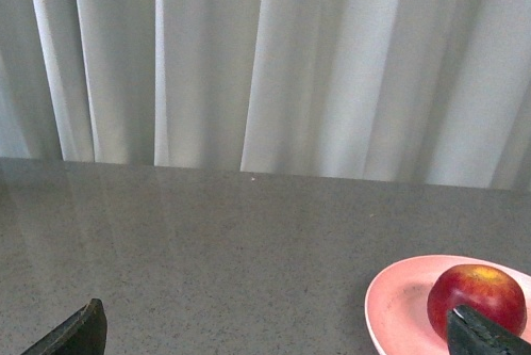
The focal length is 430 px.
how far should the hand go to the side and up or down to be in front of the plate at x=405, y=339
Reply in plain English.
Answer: Approximately 6.2 inches to the right and 9.0 inches down.
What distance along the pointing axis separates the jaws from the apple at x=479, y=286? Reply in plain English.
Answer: Estimated 8.6 inches.
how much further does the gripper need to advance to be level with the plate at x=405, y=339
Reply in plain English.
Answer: About 8.8 inches.
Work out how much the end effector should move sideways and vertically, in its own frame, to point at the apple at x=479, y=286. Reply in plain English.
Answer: The alignment correction needed for the apple at x=479, y=286 in the tool frame is 8.2 inches to the right and 6.3 inches down.
